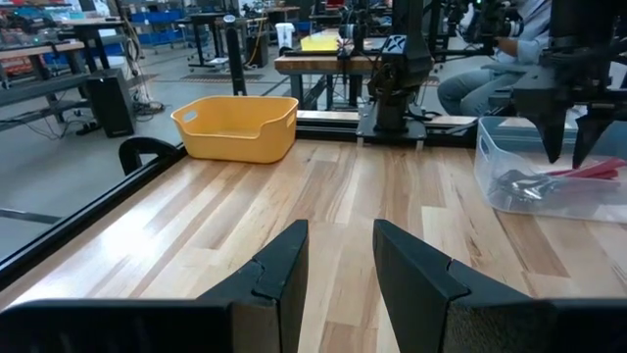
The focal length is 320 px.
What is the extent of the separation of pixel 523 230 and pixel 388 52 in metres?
0.334

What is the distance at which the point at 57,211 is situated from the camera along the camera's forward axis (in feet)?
6.751

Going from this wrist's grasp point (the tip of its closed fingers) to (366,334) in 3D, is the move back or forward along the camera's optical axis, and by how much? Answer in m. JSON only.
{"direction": "forward", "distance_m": 0.147}

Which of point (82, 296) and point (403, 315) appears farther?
point (82, 296)

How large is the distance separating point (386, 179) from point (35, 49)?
370.9 centimetres

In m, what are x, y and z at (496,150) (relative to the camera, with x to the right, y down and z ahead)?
(0.218, -0.035, 0.380)

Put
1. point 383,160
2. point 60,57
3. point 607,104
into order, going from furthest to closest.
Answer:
point 60,57 → point 383,160 → point 607,104

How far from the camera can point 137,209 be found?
43.3cm

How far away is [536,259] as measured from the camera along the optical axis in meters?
0.324

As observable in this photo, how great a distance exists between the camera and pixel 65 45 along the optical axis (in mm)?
3050

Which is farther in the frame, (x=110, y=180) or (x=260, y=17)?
(x=260, y=17)

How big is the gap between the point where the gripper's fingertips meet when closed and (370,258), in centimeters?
23.9

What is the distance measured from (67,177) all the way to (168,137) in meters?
0.871

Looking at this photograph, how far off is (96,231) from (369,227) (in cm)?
33.8

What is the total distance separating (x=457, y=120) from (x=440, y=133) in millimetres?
118

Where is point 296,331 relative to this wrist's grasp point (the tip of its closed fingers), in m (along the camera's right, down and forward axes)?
(-0.015, 0.020, -0.029)

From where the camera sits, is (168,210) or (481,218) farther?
(168,210)

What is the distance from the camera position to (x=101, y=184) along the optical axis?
2361 mm

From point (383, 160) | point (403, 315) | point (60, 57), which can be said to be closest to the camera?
point (403, 315)

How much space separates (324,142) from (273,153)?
125mm

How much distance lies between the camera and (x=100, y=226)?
40.1cm

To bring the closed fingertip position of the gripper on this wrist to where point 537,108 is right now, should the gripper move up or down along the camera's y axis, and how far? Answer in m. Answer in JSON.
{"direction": "up", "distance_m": 0.095}

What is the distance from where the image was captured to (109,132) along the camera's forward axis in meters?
3.216

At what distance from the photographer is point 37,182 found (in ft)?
7.885

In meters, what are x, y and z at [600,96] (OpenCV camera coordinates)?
(0.302, -0.088, 0.333)

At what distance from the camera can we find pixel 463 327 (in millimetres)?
55

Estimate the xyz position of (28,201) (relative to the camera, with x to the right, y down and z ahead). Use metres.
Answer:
(-1.988, 0.153, 2.178)
